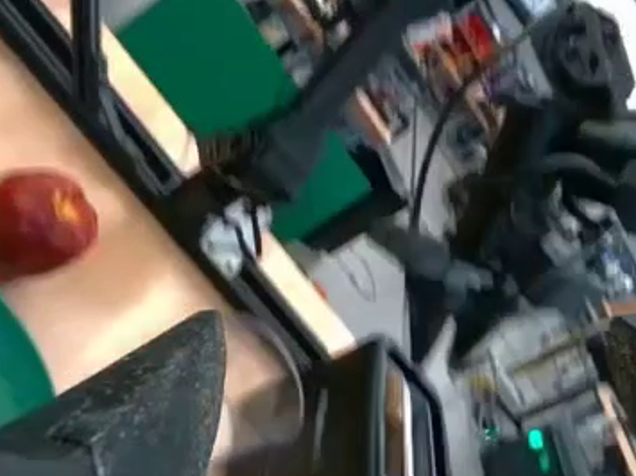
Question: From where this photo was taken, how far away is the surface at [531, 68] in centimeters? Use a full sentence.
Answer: In this image, the depth of the surface at [531, 68] is roughly 40.9cm.

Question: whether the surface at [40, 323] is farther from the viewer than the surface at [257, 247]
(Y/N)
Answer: N

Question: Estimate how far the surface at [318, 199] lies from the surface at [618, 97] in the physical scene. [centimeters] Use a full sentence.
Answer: A straight line from the surface at [618, 97] to the surface at [318, 199] would be 153.4cm long.

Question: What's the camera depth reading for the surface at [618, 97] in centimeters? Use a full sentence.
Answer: The camera's distance to the surface at [618, 97] comes out to 37.3cm.

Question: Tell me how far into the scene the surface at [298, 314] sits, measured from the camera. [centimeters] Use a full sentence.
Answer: The camera is separated from the surface at [298, 314] by 72.5cm.

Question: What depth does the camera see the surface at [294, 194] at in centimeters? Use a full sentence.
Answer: The range from the camera to the surface at [294, 194] is 59.8cm.

